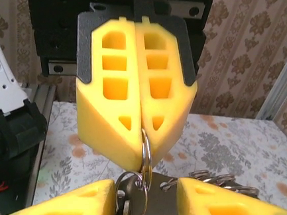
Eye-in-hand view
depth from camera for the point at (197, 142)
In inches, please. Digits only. 26.9
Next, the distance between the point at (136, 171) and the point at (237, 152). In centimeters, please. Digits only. 64.3
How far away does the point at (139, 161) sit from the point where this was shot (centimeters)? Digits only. 9.6
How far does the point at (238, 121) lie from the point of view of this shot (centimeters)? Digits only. 82.2
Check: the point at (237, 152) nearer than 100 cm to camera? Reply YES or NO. YES
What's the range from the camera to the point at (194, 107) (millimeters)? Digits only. 878
